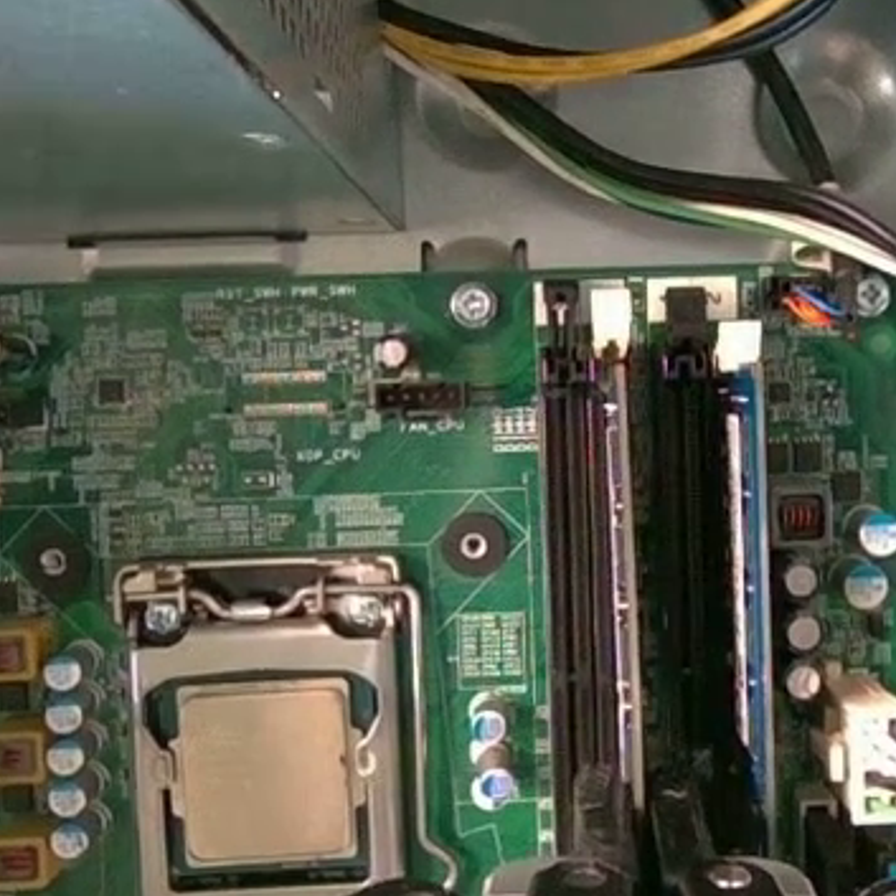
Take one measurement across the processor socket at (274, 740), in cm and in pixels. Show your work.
Real span ≈ 4.7 cm
Endpoints: (135, 753), (401, 729)
Span in the image = √((401 - 135)² + (753 - 729)²) = 267 px
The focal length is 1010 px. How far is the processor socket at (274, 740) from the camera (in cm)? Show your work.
Distance from the camera = focal length · real span / span in the image = 1010 · 4.7 / 267 = 17.8 cm
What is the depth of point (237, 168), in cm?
13.0
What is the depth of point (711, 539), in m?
0.17
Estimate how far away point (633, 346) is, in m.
0.17
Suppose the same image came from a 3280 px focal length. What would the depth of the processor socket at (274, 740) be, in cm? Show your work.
Distance from the camera = focal length · real span / span in the image = 3280 · 4.7 / 267 = 57.7 cm
